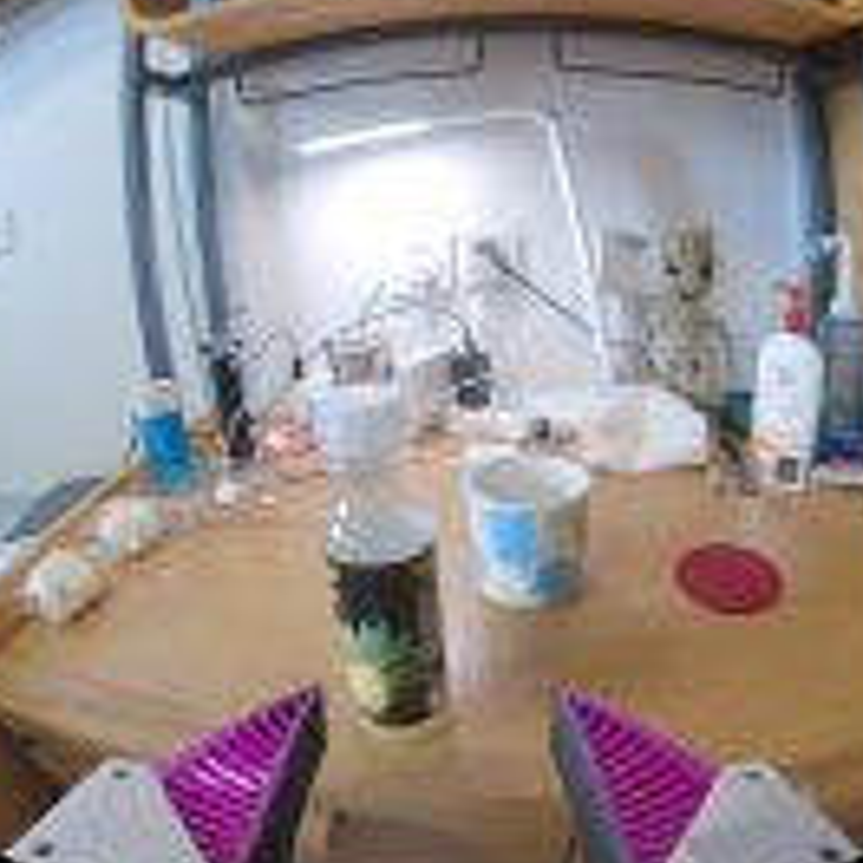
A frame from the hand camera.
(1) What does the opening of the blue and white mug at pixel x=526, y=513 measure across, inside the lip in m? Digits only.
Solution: 0.07
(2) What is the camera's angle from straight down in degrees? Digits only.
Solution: 70
